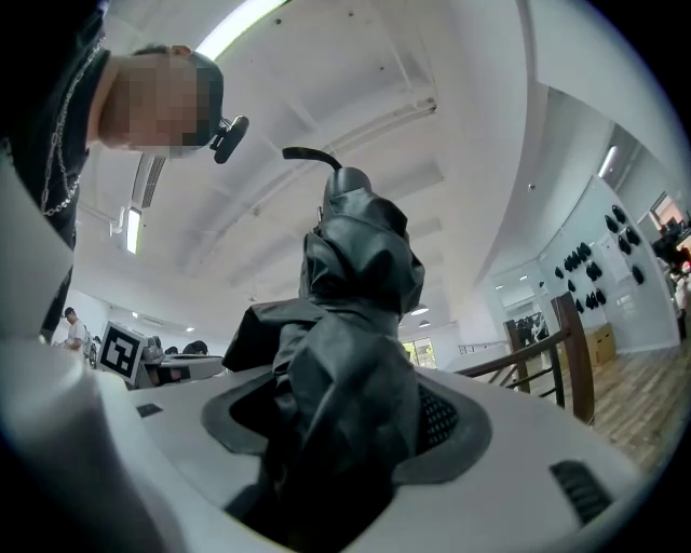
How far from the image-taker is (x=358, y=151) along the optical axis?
1.749 m

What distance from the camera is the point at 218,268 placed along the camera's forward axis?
3.210 meters

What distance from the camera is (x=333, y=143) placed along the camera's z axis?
57.71 inches

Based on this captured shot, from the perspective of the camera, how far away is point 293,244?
3.084 m

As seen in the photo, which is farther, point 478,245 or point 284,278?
point 284,278

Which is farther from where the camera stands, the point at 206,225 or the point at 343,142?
the point at 206,225

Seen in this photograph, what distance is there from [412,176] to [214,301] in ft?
18.868

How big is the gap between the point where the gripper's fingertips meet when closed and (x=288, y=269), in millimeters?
3989

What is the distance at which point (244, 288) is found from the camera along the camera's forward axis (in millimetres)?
4009

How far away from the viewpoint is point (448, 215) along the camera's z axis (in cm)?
258.9

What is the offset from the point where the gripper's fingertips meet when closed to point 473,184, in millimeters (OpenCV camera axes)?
(1411, -1096, 1264)

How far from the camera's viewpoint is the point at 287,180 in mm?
1777

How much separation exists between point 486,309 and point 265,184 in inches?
173.59

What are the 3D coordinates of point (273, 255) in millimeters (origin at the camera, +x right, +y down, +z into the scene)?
(-1513, -494, 3245)

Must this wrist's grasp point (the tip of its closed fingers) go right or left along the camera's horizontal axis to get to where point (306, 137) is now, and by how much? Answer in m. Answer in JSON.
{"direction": "left", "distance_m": 0.418}

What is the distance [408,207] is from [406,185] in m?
0.549

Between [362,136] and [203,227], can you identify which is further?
[203,227]

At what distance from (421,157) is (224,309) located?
6.122 m

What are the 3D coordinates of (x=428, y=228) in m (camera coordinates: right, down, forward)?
(1.817, -1.115, 3.288)

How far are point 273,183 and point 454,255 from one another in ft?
11.937

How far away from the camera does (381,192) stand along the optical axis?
241.4cm

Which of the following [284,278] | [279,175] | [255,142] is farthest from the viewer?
[284,278]

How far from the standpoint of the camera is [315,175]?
193.0 centimetres

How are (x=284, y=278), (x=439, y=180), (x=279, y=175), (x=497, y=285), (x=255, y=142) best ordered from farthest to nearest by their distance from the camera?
(x=284, y=278) > (x=497, y=285) > (x=439, y=180) > (x=279, y=175) > (x=255, y=142)

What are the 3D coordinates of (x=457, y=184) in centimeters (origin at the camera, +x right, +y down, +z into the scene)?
(148.5, -126.3, 174.1)

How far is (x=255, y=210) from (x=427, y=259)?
434.0 cm

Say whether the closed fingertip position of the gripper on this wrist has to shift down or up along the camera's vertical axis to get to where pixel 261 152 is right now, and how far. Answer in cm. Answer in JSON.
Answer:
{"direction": "up", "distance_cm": 146.7}
